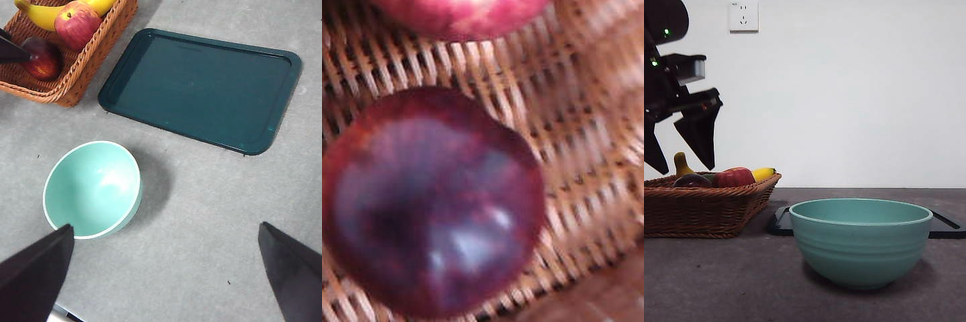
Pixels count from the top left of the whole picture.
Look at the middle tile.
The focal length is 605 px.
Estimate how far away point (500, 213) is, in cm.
14.2
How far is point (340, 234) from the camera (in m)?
0.148
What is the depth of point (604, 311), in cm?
18.4
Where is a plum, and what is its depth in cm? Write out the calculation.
Position in the image: (429, 201)
Edges: (352, 123), (512, 282)
Span in pixels = sqrt((512 - 352)^2 + (282 - 123)^2) = 226 px
Real span ≈ 5.6 cm
Distance = focal length * real span / span in pixels = 605 * 5.6 / 226 = 15.0 cm
